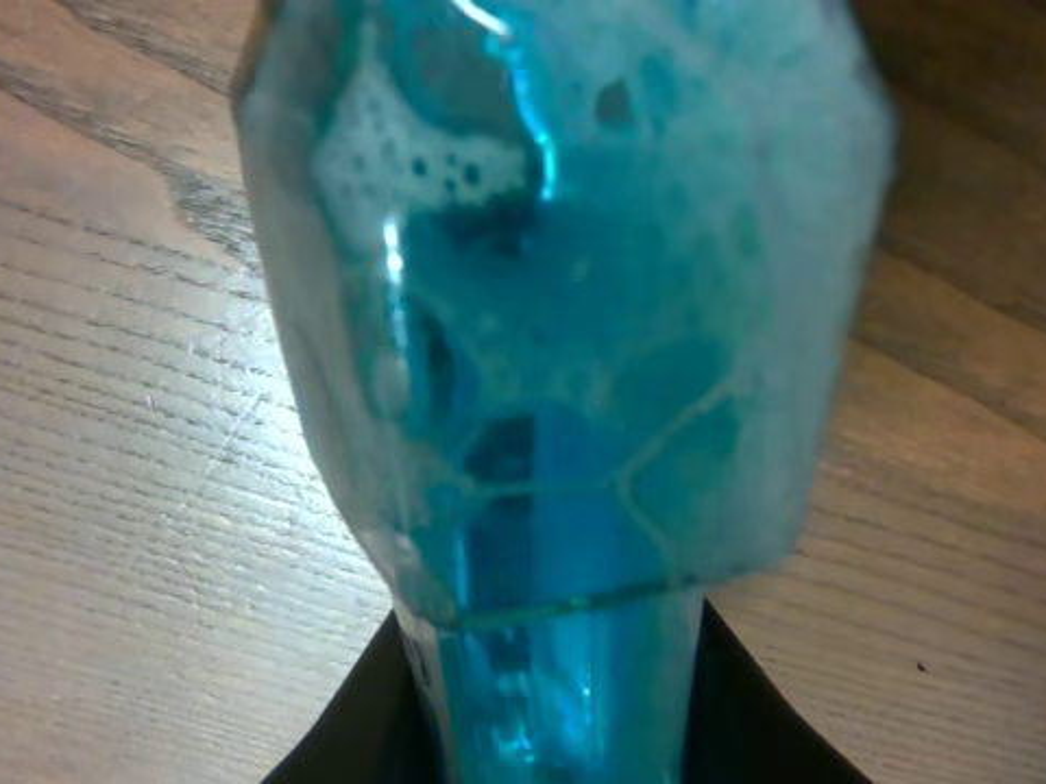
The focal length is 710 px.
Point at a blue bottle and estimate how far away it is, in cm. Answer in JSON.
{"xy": [569, 181], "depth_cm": 7.9}
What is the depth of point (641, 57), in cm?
8.2
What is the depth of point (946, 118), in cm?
9.3
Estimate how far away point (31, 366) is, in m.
0.118
